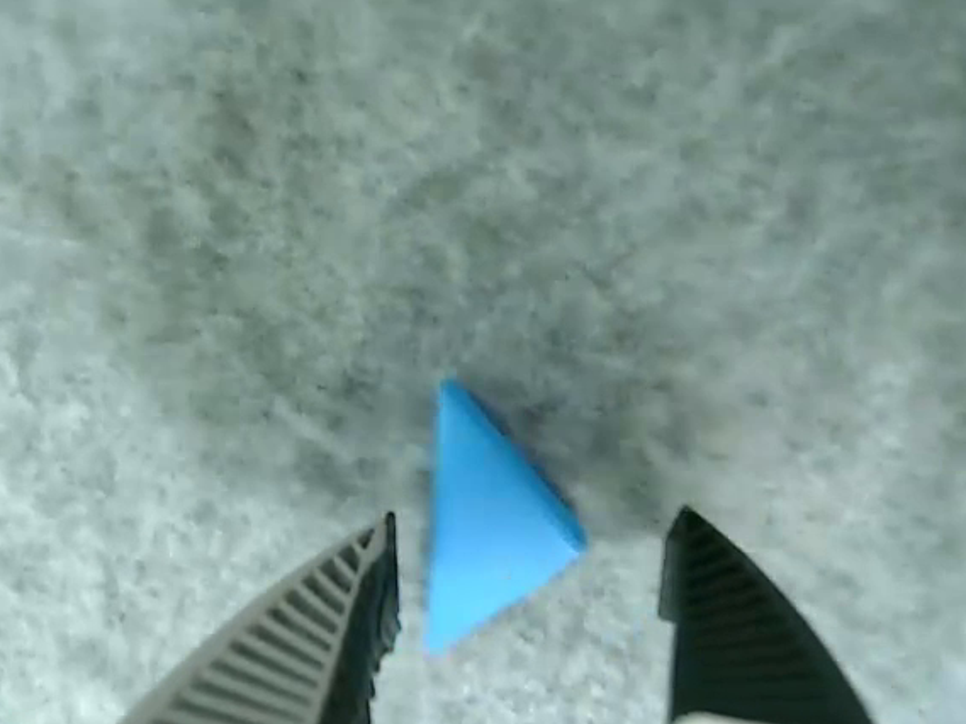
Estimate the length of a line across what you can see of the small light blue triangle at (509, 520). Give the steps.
Actual size: about 2.5 cm
Opposite edges: (430, 515), (581, 526)
Size in pixels = sqrt((581 - 430)^2 + (526 - 515)^2) = 151 px
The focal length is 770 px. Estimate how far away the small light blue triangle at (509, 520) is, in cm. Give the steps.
Depth = focal length * actual size / size in pixels = 770 * 2.5 / 151 = 12.7 cm
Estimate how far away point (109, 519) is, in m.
0.131
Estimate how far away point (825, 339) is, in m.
0.116
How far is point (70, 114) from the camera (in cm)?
11.0
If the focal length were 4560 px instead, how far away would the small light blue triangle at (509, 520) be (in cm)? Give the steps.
Depth = focal length * actual size / size in pixels = 4560 * 2.5 / 151 = 75.5 cm
